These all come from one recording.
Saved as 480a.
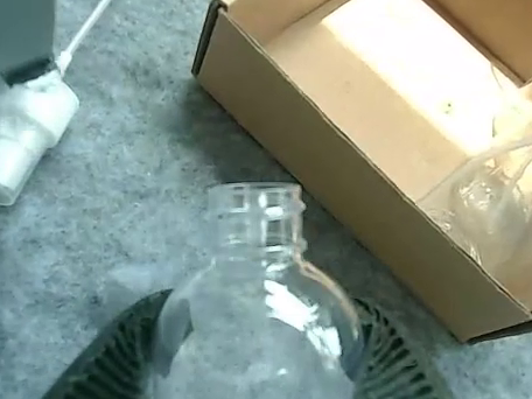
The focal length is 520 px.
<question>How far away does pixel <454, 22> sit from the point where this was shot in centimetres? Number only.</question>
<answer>28.0</answer>
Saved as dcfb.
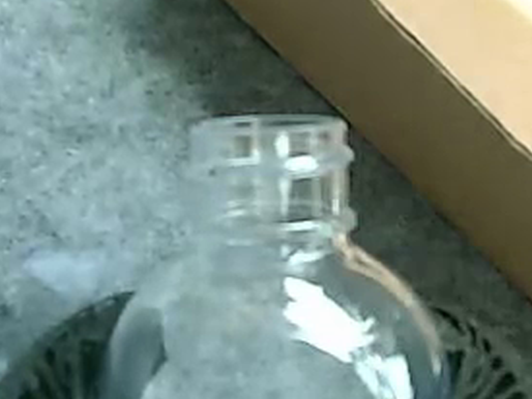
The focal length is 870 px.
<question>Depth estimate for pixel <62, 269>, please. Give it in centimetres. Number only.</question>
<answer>17.3</answer>
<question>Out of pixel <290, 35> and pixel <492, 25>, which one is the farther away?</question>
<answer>pixel <492, 25></answer>
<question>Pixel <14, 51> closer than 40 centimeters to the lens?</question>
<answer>yep</answer>
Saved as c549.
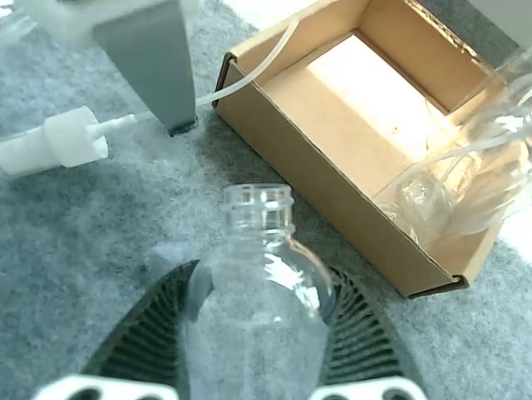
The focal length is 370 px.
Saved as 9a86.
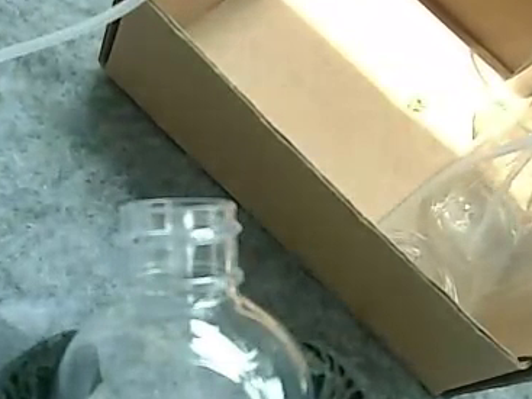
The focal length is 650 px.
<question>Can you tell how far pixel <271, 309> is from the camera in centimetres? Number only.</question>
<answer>19.3</answer>
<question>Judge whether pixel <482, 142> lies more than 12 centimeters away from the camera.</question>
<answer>yep</answer>
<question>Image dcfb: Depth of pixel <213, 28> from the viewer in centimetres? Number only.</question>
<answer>20.4</answer>
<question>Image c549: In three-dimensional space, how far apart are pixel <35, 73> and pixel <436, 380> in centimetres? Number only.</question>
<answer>24.9</answer>
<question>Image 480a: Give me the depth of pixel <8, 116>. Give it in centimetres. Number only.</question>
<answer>16.5</answer>
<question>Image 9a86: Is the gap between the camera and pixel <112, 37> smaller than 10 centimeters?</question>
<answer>nope</answer>
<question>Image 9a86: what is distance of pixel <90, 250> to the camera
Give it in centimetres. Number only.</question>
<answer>17.9</answer>
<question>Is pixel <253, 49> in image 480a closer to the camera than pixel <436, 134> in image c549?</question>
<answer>yep</answer>
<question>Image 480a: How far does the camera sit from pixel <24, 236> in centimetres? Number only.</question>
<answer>16.6</answer>
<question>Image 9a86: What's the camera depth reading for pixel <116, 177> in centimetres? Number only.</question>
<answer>19.3</answer>
